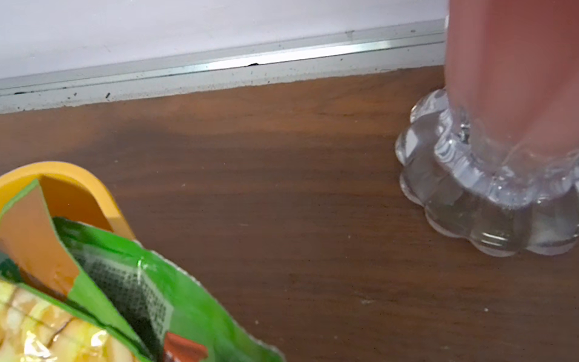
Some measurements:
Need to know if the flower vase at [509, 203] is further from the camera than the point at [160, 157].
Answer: no
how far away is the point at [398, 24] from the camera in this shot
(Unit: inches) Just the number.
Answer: 10.8
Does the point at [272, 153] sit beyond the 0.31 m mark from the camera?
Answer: no
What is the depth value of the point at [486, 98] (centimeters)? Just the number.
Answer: 15.5
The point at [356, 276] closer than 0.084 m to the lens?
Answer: no
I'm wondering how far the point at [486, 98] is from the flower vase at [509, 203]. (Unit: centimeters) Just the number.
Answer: 6.1
